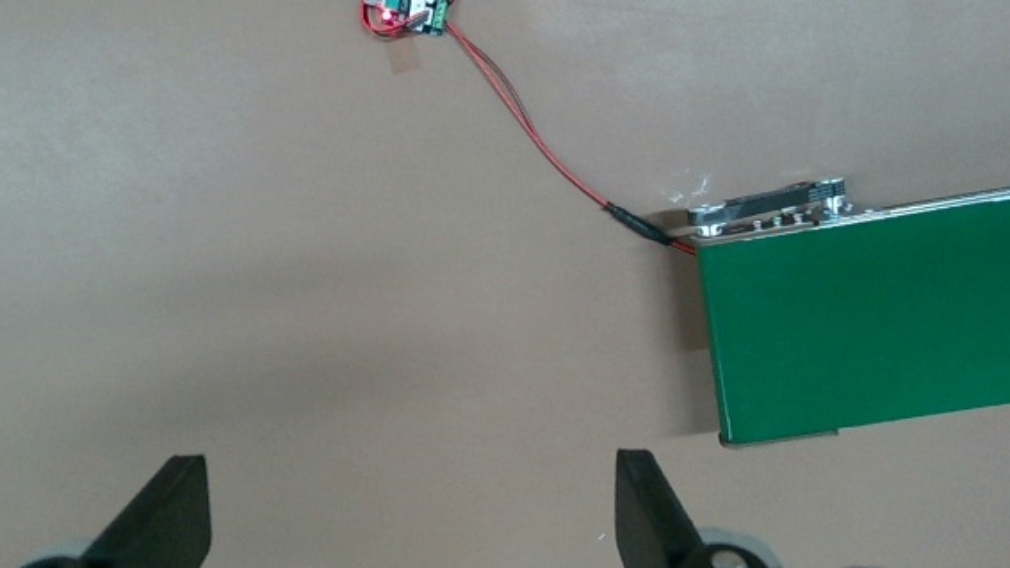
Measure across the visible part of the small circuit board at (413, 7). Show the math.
True size ≈ 4.9 cm
Edges: (383, 1), (446, 14)
Size in pixels = √((446 − 383)² + (14 − 1)²) = 64 px
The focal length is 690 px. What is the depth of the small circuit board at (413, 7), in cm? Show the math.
Depth = focal length × true size / size in pixels = 690 × 4.9 / 64 = 52.8 cm
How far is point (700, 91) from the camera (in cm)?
53.7
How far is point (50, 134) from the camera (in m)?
0.568
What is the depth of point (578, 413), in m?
0.574
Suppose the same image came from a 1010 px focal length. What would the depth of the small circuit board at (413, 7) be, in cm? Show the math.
Depth = focal length × true size / size in pixels = 1010 × 4.9 / 64 = 77.3 cm
